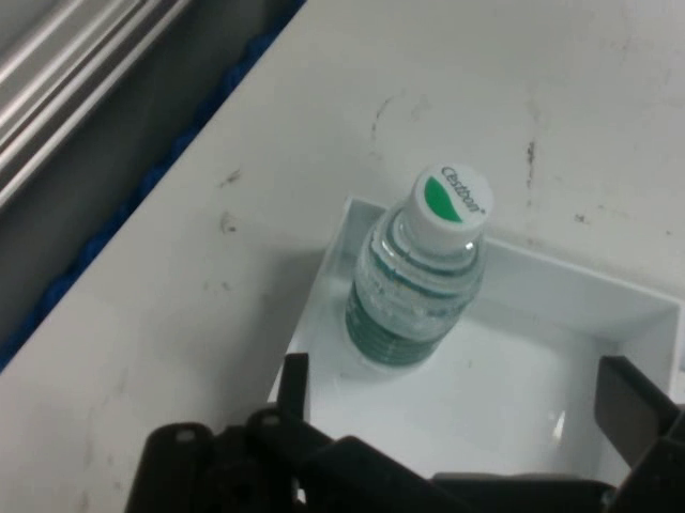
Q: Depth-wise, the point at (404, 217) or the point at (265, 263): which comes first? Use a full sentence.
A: Comparing the point at (404, 217) and the point at (265, 263), the smaller distance from the camera belongs to the point at (404, 217).
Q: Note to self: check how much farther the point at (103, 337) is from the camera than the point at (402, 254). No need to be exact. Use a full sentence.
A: Taking the point at (402, 254) as the reference, the point at (103, 337) is farther away by 12 cm.
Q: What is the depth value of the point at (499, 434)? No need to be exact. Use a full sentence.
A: The point at (499, 434) has a depth from the camera of 40 cm.
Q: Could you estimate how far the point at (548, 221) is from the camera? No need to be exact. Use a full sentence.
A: In this image, the depth of the point at (548, 221) is roughly 48 cm.
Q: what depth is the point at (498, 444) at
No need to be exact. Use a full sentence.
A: The point at (498, 444) has a depth from the camera of 40 cm.
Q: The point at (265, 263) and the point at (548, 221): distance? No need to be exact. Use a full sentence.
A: The direct distance between the point at (265, 263) and the point at (548, 221) works out to 21 cm.
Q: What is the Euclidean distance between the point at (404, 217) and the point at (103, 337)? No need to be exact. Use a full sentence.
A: The distance from the point at (404, 217) to the point at (103, 337) is 23 cm.
